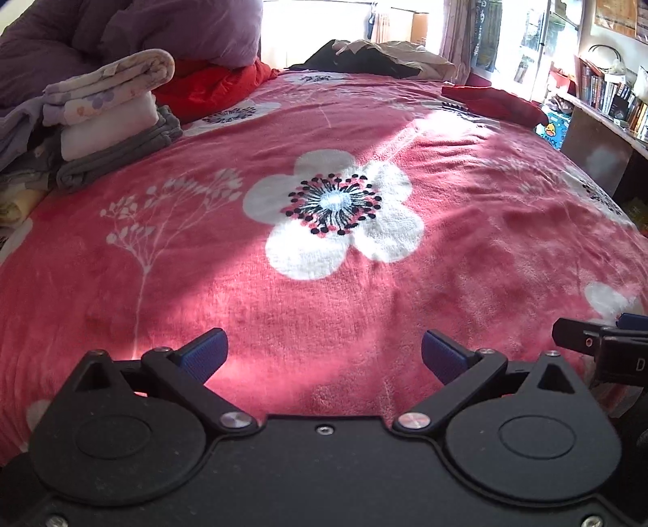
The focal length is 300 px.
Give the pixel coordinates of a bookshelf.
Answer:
(607,101)

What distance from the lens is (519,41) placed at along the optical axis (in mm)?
1249

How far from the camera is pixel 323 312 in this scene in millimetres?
248

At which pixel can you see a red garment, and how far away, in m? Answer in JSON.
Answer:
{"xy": [498, 103], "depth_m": 0.697}

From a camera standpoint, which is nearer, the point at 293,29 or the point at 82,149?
the point at 82,149

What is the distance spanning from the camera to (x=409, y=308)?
0.826 ft

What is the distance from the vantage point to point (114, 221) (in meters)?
0.316

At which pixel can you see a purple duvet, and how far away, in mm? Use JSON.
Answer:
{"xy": [162, 28], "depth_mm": 426}

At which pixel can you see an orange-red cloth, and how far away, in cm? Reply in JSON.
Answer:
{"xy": [210, 86], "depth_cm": 57.9}

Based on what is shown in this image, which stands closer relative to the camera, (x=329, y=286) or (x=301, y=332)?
(x=301, y=332)

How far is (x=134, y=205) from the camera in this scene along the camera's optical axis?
13.31 inches

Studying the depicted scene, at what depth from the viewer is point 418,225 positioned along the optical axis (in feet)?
1.065

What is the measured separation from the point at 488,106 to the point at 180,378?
0.943 metres

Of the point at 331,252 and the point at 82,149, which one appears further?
the point at 82,149

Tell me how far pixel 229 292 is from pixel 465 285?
0.719 feet

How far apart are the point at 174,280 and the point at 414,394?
0.743 feet

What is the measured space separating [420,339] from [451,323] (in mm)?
34

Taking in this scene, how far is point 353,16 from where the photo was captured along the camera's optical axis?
2.567 metres

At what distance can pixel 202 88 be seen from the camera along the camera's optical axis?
1.849ft

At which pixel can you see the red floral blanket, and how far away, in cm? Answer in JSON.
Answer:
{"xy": [201, 283], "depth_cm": 25.7}

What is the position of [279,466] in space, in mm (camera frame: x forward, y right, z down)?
(47, -9, 39)

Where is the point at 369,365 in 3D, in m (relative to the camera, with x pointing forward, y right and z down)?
(0.214, 0.033, 0.077)
